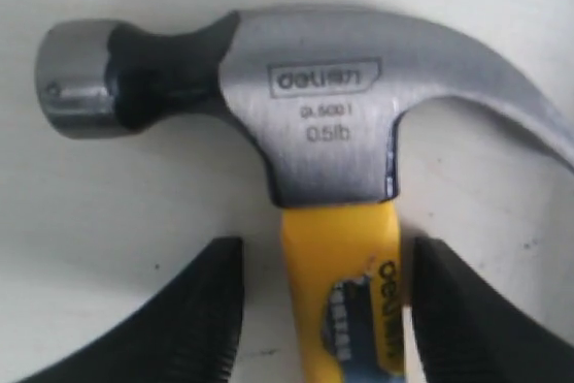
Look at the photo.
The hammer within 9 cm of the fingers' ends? yep
